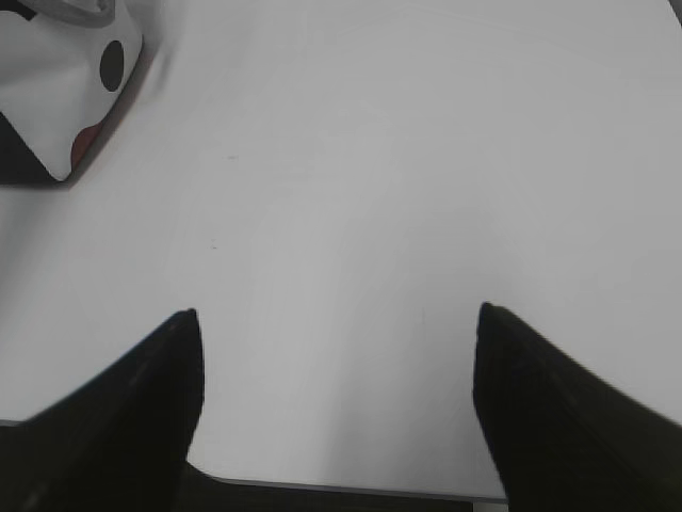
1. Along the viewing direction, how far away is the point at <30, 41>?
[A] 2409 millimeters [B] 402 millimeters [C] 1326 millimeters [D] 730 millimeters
B
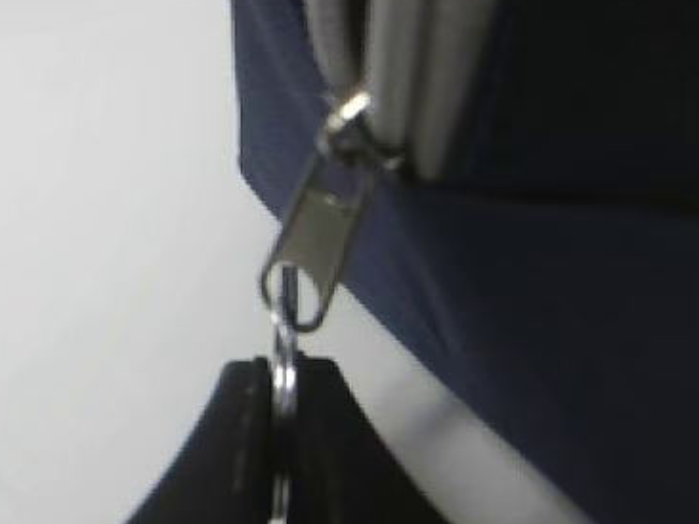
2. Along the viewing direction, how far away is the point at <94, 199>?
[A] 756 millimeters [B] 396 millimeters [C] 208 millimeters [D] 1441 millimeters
C
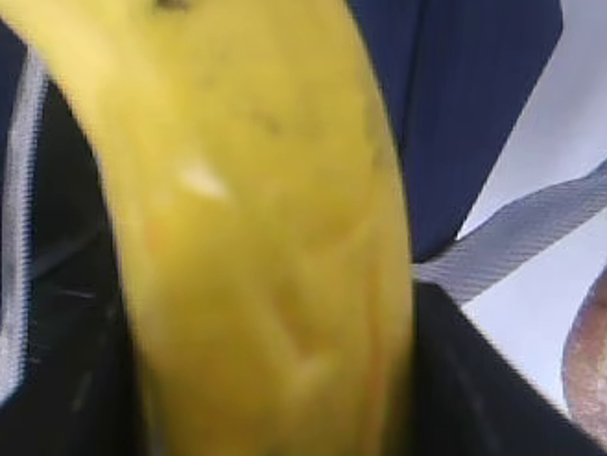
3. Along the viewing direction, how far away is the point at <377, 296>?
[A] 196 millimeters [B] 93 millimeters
B
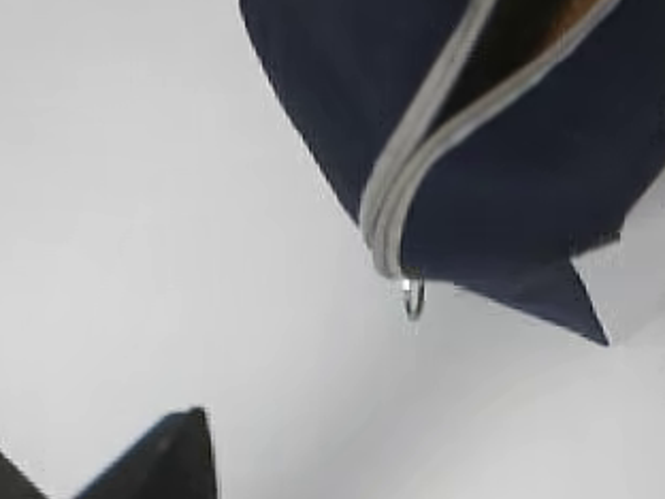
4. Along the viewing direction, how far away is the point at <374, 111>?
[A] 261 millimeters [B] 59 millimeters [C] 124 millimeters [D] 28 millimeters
A
